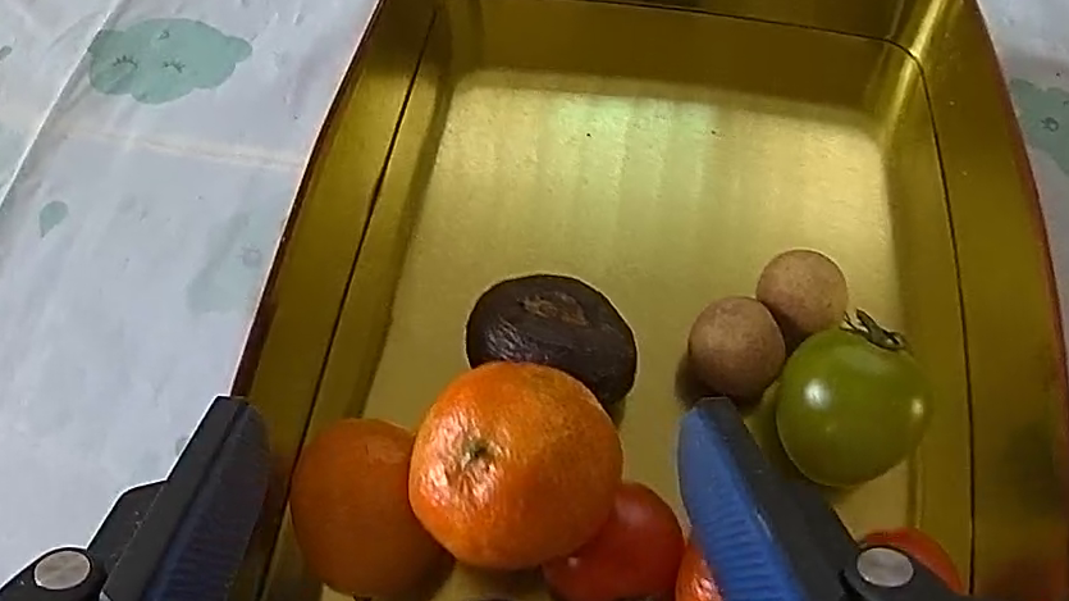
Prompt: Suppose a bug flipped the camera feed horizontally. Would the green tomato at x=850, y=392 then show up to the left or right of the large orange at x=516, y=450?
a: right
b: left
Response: b

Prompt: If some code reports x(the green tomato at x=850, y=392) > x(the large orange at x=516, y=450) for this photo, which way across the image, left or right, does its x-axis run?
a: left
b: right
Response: b

